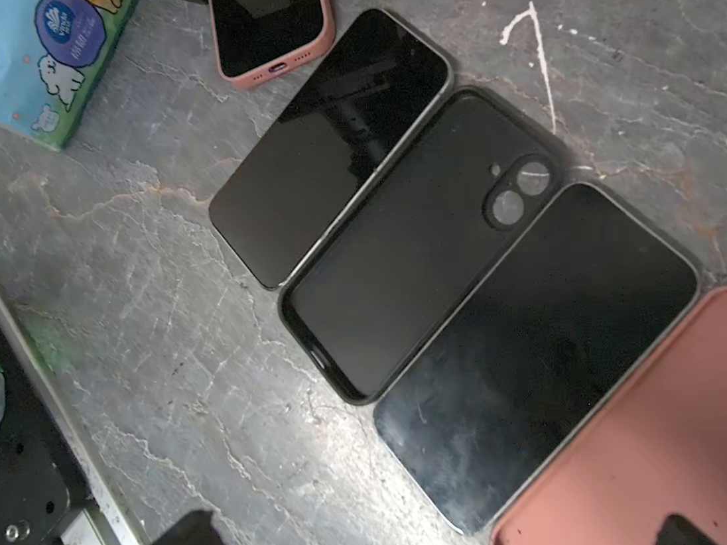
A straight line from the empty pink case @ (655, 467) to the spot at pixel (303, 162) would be 9 inches long.
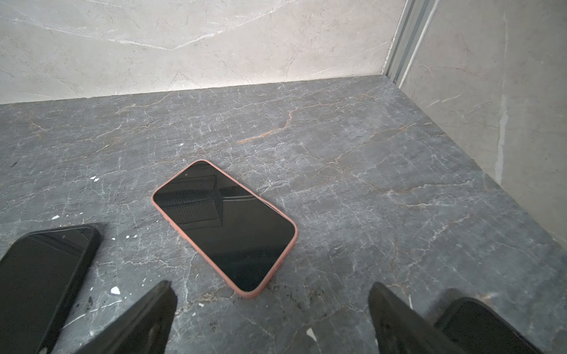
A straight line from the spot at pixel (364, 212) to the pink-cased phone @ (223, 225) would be 6 inches long.
